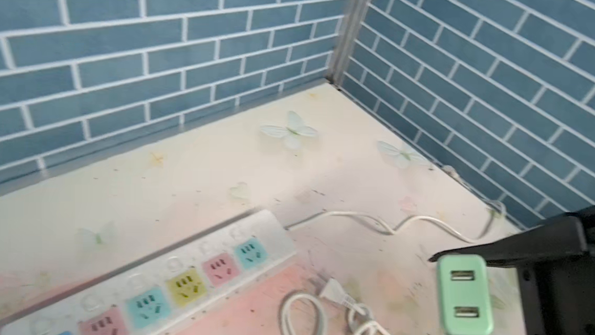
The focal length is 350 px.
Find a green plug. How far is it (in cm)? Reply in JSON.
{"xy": [464, 301], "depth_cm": 19.8}
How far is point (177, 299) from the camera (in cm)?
37.4
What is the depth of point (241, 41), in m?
0.620
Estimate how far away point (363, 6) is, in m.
0.776
